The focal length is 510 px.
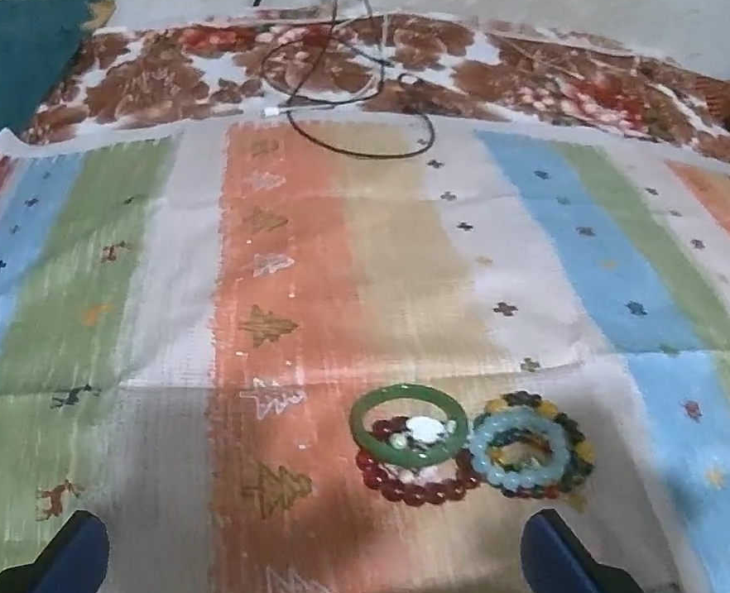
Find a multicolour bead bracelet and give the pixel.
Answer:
(578, 440)

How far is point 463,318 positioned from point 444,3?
76.5 cm

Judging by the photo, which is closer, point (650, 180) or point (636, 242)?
point (636, 242)

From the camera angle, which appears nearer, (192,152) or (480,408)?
(480,408)

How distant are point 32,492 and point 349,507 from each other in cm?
20.1

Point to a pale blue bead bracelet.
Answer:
(523, 456)

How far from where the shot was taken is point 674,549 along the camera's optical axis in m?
0.262

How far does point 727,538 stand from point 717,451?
7.7 centimetres

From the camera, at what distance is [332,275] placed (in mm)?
419

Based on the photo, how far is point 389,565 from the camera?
25.0cm

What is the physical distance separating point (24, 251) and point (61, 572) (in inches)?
17.93

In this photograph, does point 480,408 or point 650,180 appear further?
point 650,180

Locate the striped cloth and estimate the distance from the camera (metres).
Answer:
[108,342], 0.345 metres

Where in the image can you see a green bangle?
(410, 428)

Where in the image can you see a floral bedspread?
[389,53]

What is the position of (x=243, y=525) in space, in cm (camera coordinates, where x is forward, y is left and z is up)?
(25.6, 6.6, -12.6)

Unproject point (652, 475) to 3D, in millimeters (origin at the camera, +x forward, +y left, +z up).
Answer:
(304, -208, -117)

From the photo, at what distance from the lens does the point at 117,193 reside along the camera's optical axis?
0.494 metres

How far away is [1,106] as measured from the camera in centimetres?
56.0

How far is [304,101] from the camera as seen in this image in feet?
2.200

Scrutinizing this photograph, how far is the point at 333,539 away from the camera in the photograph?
257 millimetres

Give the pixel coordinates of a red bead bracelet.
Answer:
(415, 492)

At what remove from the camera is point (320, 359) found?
35.3 centimetres
